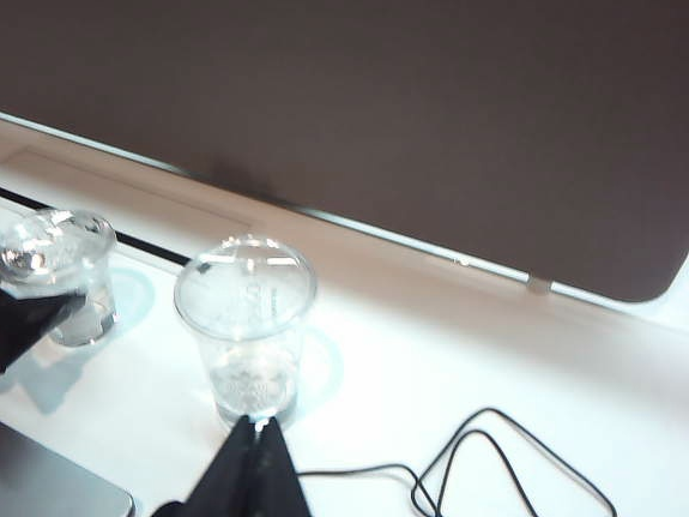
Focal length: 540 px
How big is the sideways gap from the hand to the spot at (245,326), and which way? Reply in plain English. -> Roughly 3.7 cm to the left.
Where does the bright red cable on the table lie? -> The cable on the table is black, not red, and it lies at the bottom right.
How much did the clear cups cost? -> Can't tell from a photo.
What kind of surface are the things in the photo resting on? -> They are resting on a smooth white tabletop.
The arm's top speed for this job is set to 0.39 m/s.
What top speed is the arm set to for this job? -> The arm's top speed is set to 0.39 m/s.
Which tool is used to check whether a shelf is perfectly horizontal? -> A spirit level.
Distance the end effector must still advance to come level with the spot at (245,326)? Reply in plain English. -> I'd say 19.4 cm.
